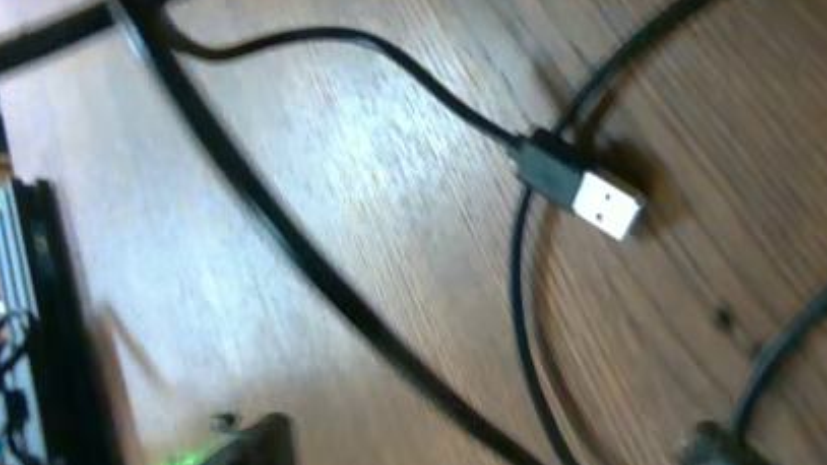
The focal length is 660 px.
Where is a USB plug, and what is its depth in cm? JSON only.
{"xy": [557, 171], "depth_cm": 15.0}
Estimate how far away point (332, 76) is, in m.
0.22
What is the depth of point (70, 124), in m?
0.39
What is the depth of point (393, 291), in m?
0.20
